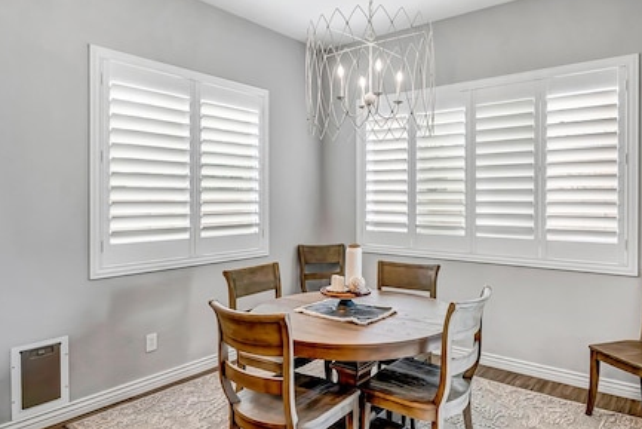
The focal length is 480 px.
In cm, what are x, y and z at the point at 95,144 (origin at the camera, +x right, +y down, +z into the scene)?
(-139, -44, 313)

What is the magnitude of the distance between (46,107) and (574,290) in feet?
11.7

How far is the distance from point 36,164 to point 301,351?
1954 millimetres

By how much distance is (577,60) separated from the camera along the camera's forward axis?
317 cm

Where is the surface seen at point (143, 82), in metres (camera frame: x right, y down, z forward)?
(-1.19, -0.90, 3.35)

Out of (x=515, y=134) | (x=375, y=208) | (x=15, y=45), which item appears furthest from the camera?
(x=375, y=208)

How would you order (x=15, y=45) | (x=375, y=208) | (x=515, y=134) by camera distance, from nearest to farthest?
1. (x=15, y=45)
2. (x=515, y=134)
3. (x=375, y=208)

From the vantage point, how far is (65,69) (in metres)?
3.01

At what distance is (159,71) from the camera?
11.3 feet

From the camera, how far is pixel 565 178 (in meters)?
3.20

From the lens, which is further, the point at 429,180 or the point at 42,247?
the point at 429,180

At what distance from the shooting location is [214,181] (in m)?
3.82

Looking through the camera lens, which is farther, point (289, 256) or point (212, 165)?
point (289, 256)

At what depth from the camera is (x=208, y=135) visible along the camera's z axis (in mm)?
3758

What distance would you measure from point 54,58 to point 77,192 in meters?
0.79

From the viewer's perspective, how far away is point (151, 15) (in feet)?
11.2

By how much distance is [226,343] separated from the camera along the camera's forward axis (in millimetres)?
2108

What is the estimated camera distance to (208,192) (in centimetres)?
378

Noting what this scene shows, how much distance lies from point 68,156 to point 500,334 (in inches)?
127

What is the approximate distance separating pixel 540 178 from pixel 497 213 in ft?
1.36

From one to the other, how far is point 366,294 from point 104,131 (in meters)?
1.95

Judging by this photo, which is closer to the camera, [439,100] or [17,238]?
[17,238]

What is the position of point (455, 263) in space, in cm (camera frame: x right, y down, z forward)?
(111, 40, 385)
